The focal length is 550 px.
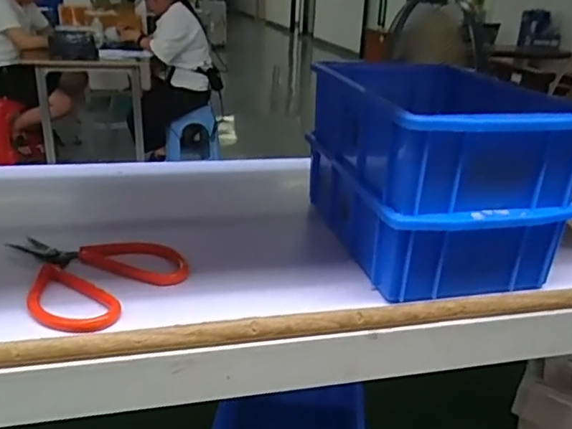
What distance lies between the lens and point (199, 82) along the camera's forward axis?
2.77 m

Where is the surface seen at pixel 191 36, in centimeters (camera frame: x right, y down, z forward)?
(-46.3, -86.9, 270.2)

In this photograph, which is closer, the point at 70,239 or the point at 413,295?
the point at 413,295

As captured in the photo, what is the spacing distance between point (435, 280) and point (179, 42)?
8.517 feet

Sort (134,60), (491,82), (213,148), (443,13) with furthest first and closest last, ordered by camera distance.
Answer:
1. (213,148)
2. (134,60)
3. (443,13)
4. (491,82)

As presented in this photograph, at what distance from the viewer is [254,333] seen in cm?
32.7

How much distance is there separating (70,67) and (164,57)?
0.46 metres

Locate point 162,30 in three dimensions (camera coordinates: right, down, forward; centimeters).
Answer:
(-59.9, -89.5, 268.5)

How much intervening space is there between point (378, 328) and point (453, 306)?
0.174 ft

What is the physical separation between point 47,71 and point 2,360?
2520 millimetres

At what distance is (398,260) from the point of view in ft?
1.11

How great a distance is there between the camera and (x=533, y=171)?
0.33m

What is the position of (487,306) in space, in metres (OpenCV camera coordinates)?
(0.135, 0.062, 0.366)

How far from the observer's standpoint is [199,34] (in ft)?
8.84

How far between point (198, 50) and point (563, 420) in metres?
2.53

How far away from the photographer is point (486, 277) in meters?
0.36

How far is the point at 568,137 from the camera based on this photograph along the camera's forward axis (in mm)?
323

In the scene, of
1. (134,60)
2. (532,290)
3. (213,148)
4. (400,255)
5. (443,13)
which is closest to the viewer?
(400,255)

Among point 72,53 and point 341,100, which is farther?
point 72,53

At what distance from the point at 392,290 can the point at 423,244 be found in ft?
0.12

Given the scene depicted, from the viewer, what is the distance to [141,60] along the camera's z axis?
260.4cm

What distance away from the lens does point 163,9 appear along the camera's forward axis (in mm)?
2679

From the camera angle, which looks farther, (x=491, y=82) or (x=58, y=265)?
(x=491, y=82)
